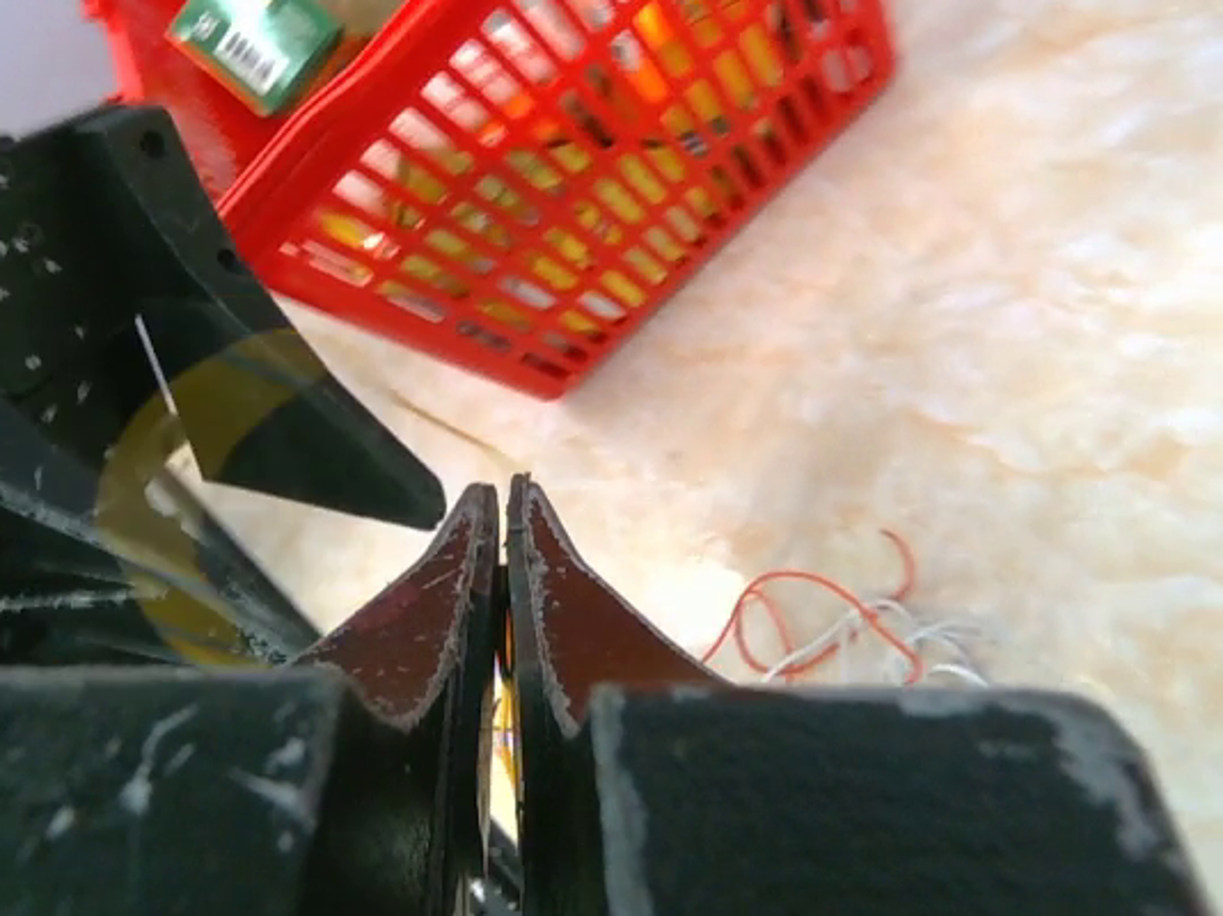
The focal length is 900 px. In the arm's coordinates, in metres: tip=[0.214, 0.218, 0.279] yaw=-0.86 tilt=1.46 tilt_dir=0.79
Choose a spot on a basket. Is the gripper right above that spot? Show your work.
Basket: at (653, 28)
Where the gripper would land: (930, 742)
Gap right in the image ≈ -0.010 m
Gap up in the image ≈ 0.252 m
Image right, in the arm's axes = (cos(yaw), sin(yaw)) = (cos(-0.86), sin(-0.86)) = (0.652, -0.758)
Image up, in the arm's axes = (-sin(yaw), cos(yaw)) = (0.758, 0.652)
Move = gap right × image right + gap up × image up = -0.010 × (0.652, -0.758) + 0.252 × (0.758, 0.652) = (0.184, 0.172) m
New position = tip + move = (0.214, 0.218) + (0.184, 0.172) = (0.398, 0.390) m
Distance to move = √(0.184² + 0.172²) = 0.252 m
Lined up (within 0.02 m)? 0.252 ≥ 0.02, so no
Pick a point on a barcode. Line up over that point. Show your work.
Barcode: at (257, 62)
Where the gripper would land: (930, 742)
Gap right in the image ≈ -0.224 m
Gap up in the image ≈ 0.343 m
Image right, in the arm's axes = (cos(yaw), sin(yaw)) = (cos(-0.86), sin(-0.86)) = (0.652, -0.758)
Image up, in the arm's axes = (-sin(yaw), cos(yaw)) = (0.758, 0.652)
Move = gap right × image right + gap up × image up = -0.224 × (0.652, -0.758) + 0.343 × (0.758, 0.652) = (0.114, 0.393) m
New position = tip + move = (0.214, 0.218) + (0.114, 0.393) = (0.328, 0.611) m
Distance to move = √(0.114² + 0.393²) = 0.409 m
Lined up already (within 0.02 m)? 0.409 ≥ 0.02, so no
